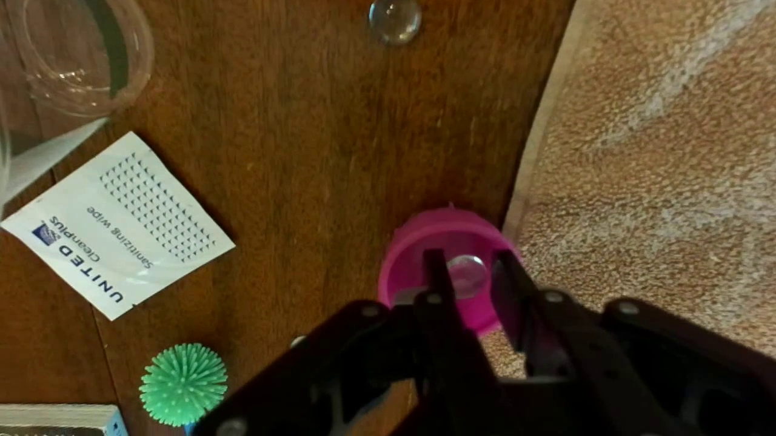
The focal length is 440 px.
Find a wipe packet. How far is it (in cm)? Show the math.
Pixel: (120, 226)
Endpoints: (73, 172), (157, 292)
Apparent span = sqrt((157 - 73)**2 + (292 - 172)**2) = 146 px
Actual span ~ 6.5 cm
Distance = focal length * actual span / apparent span = 440 * 6.5 / 146 = 19.6 cm
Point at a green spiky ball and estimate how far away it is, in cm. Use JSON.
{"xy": [183, 384], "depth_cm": 21.3}
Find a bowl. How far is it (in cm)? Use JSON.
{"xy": [449, 226], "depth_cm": 17.1}
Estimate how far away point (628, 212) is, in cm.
19.9
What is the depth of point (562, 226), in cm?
20.1
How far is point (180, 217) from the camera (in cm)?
19.9
